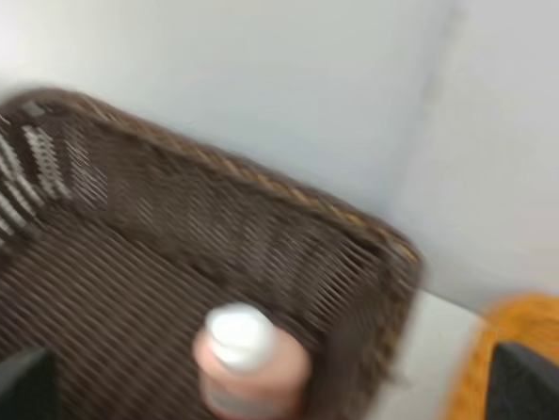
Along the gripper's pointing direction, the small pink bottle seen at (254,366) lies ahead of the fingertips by 0.107 metres.
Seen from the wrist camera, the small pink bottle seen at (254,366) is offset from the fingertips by 0.006 metres left.
